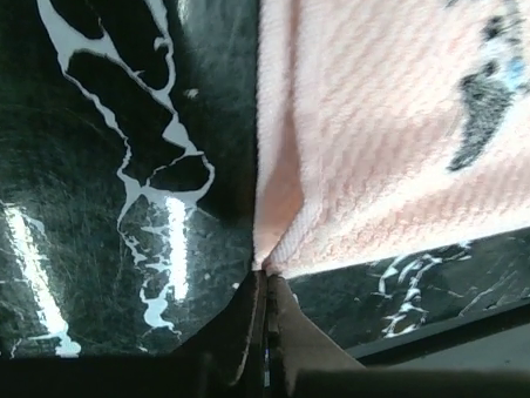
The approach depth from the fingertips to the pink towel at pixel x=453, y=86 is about 3 cm.
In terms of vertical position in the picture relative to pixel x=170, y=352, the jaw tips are further up.
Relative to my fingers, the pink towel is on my right.
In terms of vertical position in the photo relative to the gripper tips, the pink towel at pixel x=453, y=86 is further up.
